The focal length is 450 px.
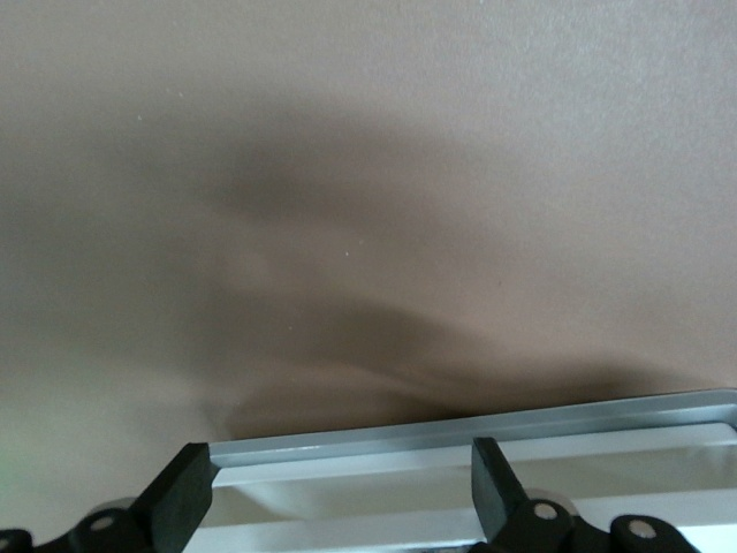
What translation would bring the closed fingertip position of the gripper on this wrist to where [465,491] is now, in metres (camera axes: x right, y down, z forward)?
(0.054, 0.036, 0.043)

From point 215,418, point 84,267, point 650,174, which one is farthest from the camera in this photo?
point 215,418

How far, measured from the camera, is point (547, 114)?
0.545 ft

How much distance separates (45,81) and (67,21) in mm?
28

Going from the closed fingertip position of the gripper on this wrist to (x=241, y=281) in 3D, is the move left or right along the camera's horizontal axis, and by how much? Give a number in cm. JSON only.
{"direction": "left", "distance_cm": 5.2}

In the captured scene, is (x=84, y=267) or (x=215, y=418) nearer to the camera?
(x=84, y=267)

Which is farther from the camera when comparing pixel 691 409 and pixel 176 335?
pixel 176 335

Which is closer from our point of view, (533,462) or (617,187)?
(617,187)

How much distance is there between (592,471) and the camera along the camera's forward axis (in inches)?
7.64

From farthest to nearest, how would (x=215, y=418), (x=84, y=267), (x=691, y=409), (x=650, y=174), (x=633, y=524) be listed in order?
1. (x=215, y=418)
2. (x=84, y=267)
3. (x=691, y=409)
4. (x=650, y=174)
5. (x=633, y=524)

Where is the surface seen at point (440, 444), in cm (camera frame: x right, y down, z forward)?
(3.3, 7.9, 21.7)

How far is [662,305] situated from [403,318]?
0.112m

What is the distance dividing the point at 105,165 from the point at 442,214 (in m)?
0.152

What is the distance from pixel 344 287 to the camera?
207 millimetres

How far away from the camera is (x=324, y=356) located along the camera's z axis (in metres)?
0.225

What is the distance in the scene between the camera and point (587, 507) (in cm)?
16.7

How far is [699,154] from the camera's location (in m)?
0.165

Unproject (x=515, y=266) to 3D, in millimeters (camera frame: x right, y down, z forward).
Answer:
(62, -6, 192)

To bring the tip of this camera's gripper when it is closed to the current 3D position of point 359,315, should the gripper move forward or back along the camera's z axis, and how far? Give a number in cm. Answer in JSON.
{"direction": "forward", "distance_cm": 4.8}

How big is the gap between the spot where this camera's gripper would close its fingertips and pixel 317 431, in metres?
0.087

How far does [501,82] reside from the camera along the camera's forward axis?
0.164m

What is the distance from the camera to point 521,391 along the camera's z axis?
218mm

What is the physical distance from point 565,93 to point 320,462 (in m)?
0.198

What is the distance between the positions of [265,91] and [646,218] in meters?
0.160

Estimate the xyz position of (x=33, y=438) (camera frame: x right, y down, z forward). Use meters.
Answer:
(-0.215, 0.100, 0.281)

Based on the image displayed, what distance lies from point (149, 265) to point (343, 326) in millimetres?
100

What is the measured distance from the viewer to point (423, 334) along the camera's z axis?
0.212 m
